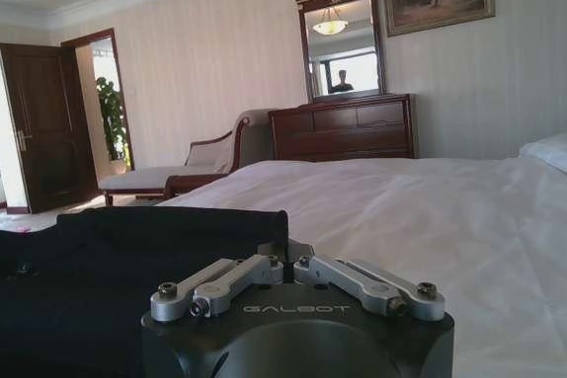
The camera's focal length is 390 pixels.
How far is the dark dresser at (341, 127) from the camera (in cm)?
317.0
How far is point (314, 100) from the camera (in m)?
3.61
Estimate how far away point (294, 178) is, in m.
1.23
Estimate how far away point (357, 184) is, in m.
1.06
